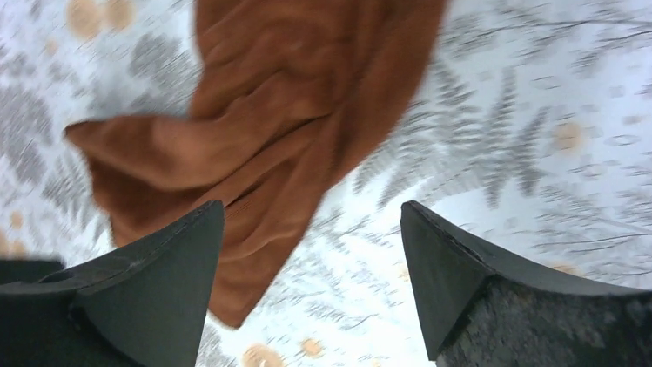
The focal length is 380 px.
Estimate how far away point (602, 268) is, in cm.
20.0
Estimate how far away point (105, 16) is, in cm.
30.0
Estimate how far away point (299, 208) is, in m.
0.249
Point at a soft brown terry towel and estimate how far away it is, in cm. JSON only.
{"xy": [319, 17], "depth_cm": 21.4}
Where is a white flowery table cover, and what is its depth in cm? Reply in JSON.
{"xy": [531, 148], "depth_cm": 20.2}
